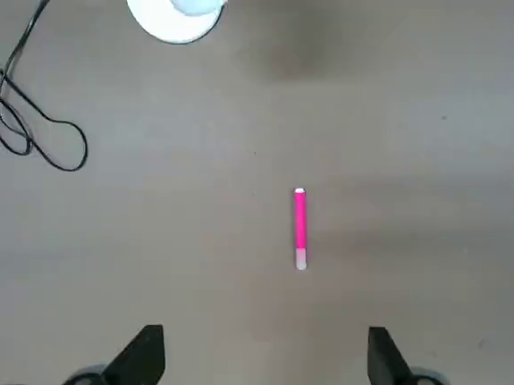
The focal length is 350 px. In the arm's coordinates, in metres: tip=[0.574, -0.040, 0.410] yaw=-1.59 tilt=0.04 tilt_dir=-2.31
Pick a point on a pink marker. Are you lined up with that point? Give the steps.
Pink marker: at (299, 192)
Going straight down, the gripper lands at: (278, 212)
Error right in the picture ≈ 0.033 m
Error up in the picture ≈ 0.033 m
Picture right, in the arm's axes = (cos(yaw), sin(yaw)) = (cos(-1.59), sin(-1.59)) = (-0.019, -1.000)
Picture up, in the arm's axes = (-sin(yaw), cos(yaw)) = (1.000, -0.019)
Move = error right × picture right + error up × picture up = 0.033 × (-0.019, -1.000) + 0.033 × (1.000, -0.019) = (0.032, -0.034) m
New position = tip + move = (0.574, -0.040) + (0.032, -0.034) = (0.606, -0.074) m
Length of the move = √(0.032² + (-0.034)²) = 0.047 m
Lined up (within 0.02 m)? 0.047 ≥ 0.02, so no
